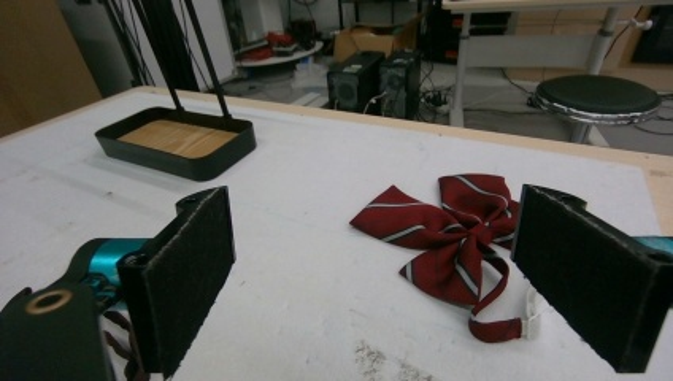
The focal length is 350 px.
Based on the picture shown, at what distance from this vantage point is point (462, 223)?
276 mm

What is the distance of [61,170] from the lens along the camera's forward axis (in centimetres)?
42.6

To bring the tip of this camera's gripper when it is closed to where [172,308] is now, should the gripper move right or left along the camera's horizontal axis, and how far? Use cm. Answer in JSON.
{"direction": "left", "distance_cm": 3.9}

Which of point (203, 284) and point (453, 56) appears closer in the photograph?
point (203, 284)

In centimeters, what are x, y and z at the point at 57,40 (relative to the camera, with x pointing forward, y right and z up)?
(160.7, -130.7, 70.1)

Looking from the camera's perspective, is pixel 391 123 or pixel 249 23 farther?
pixel 249 23

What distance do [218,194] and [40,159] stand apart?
52.3 centimetres

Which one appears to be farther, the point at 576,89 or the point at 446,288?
the point at 576,89

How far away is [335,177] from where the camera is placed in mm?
360

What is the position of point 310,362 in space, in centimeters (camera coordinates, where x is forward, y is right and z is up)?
(20.1, -1.5, -10.1)

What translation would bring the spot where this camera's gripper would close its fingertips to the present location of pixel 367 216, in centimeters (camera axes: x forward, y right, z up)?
(17.8, 1.7, -1.6)

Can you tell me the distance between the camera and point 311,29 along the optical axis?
10.432ft

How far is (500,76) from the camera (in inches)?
95.23

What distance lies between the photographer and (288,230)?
0.975 feet

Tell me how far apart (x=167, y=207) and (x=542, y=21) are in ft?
6.555

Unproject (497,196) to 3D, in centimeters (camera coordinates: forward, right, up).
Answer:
(29.3, 13.7, -0.5)

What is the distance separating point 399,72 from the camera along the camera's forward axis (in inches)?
67.05

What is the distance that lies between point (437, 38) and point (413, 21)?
0.263 m

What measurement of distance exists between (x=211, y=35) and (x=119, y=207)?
2.298 metres

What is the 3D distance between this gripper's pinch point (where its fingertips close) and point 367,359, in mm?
127

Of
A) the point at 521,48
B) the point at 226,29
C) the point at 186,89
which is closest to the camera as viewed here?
the point at 186,89

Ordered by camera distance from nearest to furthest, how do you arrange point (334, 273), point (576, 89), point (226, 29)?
point (334, 273)
point (576, 89)
point (226, 29)

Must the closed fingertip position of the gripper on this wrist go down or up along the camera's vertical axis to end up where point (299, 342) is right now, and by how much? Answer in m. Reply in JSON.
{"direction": "down", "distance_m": 0.087}

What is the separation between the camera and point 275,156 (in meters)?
0.407

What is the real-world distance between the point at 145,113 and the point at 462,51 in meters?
1.581

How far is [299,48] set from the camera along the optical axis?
297.6 centimetres

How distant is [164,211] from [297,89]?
2316 millimetres
